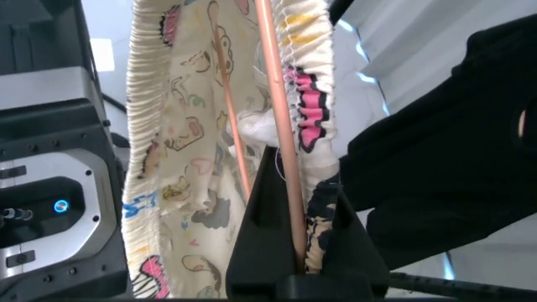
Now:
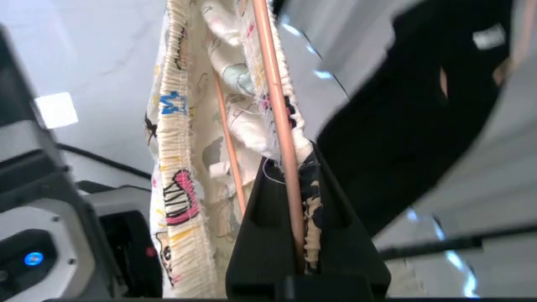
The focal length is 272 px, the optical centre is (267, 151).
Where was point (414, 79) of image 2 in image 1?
[484, 110]
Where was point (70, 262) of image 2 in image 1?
[95, 219]
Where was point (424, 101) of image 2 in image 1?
[493, 139]
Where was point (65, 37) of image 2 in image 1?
out of view
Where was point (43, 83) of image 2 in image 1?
[92, 27]
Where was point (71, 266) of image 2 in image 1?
[95, 223]
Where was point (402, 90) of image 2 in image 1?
[466, 119]
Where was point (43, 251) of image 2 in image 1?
[70, 200]
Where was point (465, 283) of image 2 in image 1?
out of view
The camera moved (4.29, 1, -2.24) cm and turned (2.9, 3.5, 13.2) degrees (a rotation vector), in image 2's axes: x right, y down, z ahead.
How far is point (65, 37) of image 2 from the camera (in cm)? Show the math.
Same point in image 1: out of view, so can't triangulate
Depth ≈ 126.8 cm
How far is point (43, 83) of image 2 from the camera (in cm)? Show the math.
Same point in image 1: (92, 27)
Lens distortion: small
Corrected for the turn = (92, 27) rotated by (-2.9, -3.5, -13.2) degrees = (48, 84)
Disparity in x = 48 - 43 = 5 px, too small to triangulate
Depth ≈ 113.6 cm
